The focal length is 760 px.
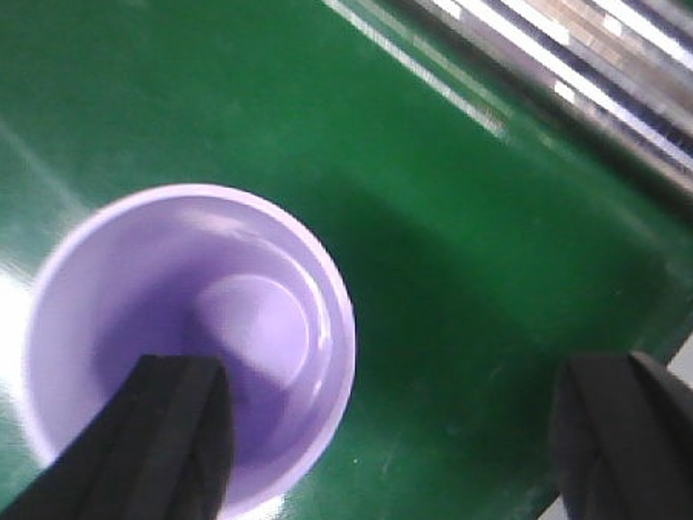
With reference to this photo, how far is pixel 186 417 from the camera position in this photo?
0.099 metres

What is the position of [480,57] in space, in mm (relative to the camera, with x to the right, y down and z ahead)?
(54, -82, 301)

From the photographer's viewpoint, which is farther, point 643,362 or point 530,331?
point 530,331

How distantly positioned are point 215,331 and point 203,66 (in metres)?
0.102

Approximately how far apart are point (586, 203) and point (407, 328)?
3.34 inches

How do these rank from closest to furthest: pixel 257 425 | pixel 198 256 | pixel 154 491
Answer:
1. pixel 154 491
2. pixel 198 256
3. pixel 257 425

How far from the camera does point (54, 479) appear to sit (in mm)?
88

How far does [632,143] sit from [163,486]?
0.844ft

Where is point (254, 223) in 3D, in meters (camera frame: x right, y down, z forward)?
(-0.025, -0.010, 0.206)

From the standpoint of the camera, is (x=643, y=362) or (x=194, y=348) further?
(x=194, y=348)

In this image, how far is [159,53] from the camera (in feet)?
0.968

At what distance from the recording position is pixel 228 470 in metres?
0.120

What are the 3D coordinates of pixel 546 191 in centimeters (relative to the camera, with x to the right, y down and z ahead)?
(7.7, -2.7, 29.1)

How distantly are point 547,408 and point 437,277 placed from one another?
0.206ft

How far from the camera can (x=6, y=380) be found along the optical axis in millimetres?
284

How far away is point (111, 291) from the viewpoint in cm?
22.1

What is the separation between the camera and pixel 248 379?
281 millimetres

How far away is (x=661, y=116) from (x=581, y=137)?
0.032m

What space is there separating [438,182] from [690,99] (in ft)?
0.354

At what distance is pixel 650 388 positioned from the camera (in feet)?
0.331

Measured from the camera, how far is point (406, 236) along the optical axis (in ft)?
0.947

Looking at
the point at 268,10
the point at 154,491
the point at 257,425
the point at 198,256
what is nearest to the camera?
the point at 154,491
